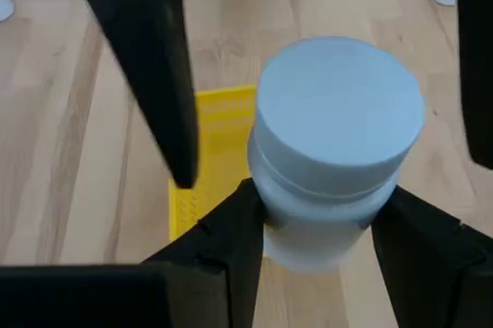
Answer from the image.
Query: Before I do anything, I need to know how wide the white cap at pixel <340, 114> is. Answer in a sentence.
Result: The true width of the white cap at pixel <340, 114> is 0.033 metres.
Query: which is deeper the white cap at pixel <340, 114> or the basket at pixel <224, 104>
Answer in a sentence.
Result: Checking the white cap at pixel <340, 114> against the basket at pixel <224, 104>, the farther from the camera turns out to be the basket.
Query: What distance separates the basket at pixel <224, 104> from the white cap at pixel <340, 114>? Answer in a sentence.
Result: The distance from the basket at pixel <224, 104> to the white cap at pixel <340, 114> is 0.267 metres.
